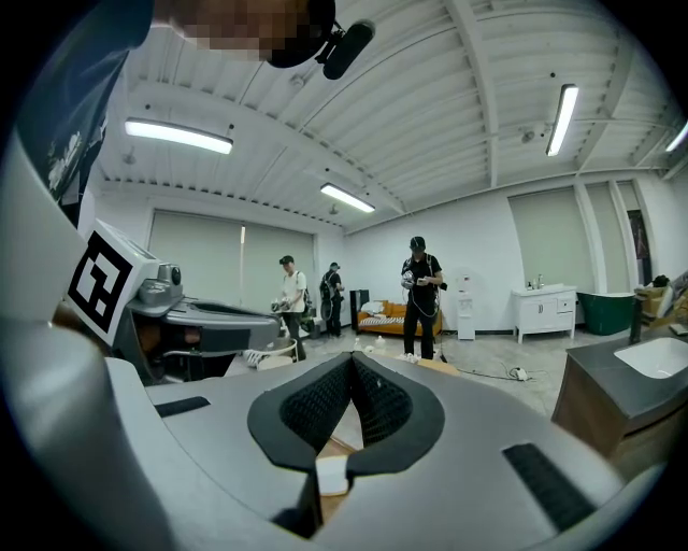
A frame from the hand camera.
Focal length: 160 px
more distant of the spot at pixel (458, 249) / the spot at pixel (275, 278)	the spot at pixel (275, 278)
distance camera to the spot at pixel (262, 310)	3.01 metres
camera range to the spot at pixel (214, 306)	0.14 metres
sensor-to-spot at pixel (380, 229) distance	3.88 metres
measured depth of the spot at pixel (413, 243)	1.77 metres
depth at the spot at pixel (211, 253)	2.44 metres
